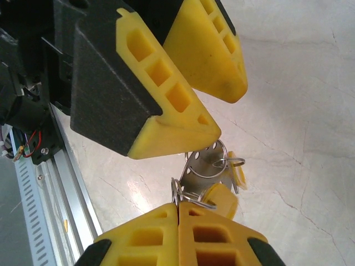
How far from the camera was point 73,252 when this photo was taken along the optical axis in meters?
0.329

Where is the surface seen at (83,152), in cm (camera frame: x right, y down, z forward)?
(-16.6, 3.4, 39.4)

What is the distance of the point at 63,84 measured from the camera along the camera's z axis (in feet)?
0.334

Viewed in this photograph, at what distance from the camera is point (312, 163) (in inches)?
10.46

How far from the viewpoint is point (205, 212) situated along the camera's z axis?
0.080 meters

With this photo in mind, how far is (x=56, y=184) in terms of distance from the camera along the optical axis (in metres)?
0.388

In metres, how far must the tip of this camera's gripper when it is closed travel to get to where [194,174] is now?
0.027

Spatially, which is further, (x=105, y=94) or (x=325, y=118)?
(x=325, y=118)

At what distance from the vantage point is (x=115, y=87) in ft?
0.234

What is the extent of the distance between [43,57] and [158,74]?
1.93 inches

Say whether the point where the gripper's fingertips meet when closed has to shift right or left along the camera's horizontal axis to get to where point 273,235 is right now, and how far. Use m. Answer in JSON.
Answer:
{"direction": "right", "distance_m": 0.113}

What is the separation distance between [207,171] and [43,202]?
378mm

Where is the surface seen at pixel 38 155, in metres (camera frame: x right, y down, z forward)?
(-0.265, 0.042, 0.418)

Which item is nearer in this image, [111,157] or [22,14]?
[22,14]

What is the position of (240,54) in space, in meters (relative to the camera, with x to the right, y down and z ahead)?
(0.038, -0.046, 0.126)

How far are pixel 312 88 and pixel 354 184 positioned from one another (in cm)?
13.3

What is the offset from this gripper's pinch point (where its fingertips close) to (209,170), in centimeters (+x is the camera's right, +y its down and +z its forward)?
(1.7, -1.5, 2.5)

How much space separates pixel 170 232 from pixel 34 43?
85 mm

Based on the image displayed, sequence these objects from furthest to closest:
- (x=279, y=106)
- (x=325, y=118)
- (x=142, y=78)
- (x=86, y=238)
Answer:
(x=86, y=238) > (x=279, y=106) > (x=325, y=118) > (x=142, y=78)

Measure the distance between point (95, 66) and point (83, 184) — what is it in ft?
1.127

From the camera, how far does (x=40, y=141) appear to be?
16.75 inches

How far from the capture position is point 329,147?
26.6 centimetres

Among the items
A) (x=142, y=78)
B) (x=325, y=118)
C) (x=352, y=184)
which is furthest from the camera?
(x=325, y=118)

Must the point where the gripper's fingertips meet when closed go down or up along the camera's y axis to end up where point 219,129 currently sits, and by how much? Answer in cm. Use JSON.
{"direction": "up", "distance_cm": 3.7}

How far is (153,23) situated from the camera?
12.4cm

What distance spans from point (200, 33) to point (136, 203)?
0.270 m
